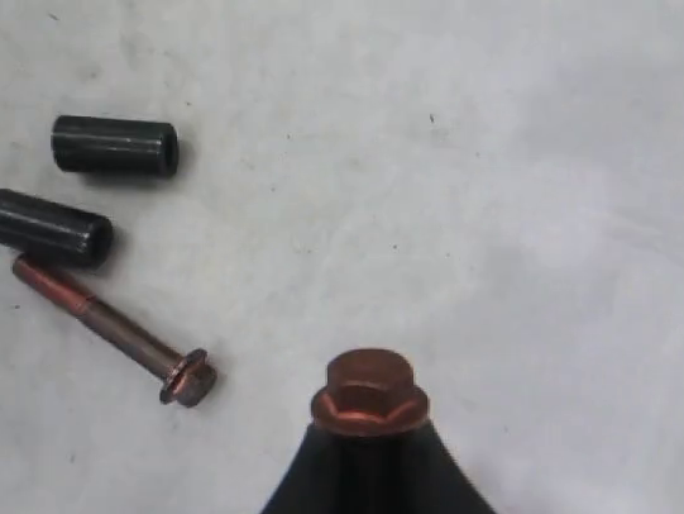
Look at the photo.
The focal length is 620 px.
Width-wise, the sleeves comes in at 0.016 m.
